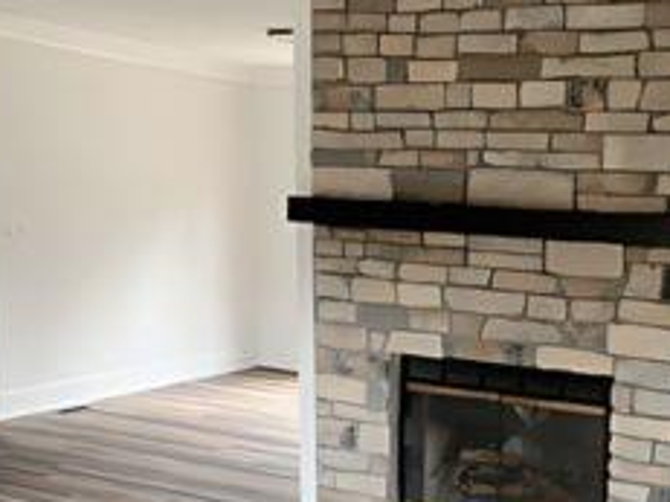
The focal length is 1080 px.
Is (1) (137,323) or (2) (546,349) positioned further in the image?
(1) (137,323)

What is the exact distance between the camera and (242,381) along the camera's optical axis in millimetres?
7829

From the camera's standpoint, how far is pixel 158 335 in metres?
7.61

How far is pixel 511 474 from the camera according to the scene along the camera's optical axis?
13.0 feet

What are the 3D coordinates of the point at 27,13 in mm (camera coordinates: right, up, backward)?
(-1611, 1248, -6104)

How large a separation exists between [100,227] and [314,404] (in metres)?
3.26

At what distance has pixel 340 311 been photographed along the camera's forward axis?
13.7 feet

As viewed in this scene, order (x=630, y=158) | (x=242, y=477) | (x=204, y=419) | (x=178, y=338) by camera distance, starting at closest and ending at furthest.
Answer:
(x=630, y=158) < (x=242, y=477) < (x=204, y=419) < (x=178, y=338)

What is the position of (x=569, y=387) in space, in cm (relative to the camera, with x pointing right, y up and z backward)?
(83, -48, -374)

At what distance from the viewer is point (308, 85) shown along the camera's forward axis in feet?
13.7

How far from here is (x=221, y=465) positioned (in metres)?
5.54

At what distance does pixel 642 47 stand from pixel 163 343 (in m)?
4.92

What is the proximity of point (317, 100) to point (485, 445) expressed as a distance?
4.77 ft

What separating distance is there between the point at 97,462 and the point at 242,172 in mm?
3108

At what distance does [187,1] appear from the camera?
5.16 m

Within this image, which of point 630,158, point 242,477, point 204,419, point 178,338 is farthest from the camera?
point 178,338

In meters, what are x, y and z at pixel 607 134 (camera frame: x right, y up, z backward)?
(0.90, 0.38, -3.53)

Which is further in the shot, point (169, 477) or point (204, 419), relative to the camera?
point (204, 419)

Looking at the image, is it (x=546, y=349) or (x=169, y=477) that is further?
(x=169, y=477)

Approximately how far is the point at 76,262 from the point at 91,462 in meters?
1.73

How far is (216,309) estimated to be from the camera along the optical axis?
808cm

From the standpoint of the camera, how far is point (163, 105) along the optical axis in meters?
7.49

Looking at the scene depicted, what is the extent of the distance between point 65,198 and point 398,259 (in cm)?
344
